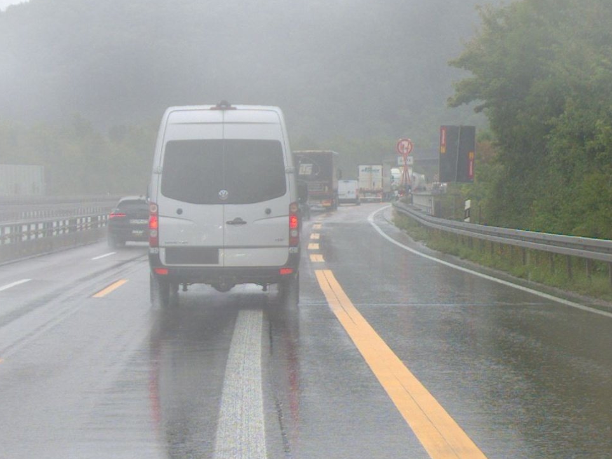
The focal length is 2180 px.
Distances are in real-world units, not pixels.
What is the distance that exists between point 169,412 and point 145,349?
86cm

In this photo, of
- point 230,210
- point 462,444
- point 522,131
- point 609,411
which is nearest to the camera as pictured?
point 462,444

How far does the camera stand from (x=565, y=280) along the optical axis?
120 ft

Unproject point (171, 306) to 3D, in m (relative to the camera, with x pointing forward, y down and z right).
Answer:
(27.42, 0.97, -1.69)

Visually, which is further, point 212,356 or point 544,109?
point 544,109

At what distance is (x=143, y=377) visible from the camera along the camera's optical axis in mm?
27230

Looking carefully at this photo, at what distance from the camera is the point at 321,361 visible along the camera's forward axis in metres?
27.3

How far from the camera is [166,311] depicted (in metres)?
27.2

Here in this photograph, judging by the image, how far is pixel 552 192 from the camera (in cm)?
7095

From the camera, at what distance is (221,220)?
2730 centimetres

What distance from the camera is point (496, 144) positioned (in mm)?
76591

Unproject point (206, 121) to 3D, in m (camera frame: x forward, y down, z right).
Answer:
(27.42, -1.35, -1.26)

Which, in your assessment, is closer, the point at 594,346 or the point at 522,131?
the point at 594,346

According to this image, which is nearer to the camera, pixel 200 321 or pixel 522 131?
pixel 200 321

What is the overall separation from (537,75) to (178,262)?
161ft

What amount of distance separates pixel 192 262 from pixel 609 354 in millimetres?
5784

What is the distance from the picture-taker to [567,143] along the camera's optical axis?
67.9 metres

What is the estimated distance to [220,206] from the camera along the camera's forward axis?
89.7ft

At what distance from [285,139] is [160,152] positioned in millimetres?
1575

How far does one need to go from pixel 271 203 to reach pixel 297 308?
135 cm

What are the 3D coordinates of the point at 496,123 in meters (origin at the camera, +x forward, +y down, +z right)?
(76.50, -3.67, 6.68)

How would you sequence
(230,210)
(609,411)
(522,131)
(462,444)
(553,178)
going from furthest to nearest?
(522,131)
(553,178)
(230,210)
(609,411)
(462,444)

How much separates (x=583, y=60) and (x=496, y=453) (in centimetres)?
5783
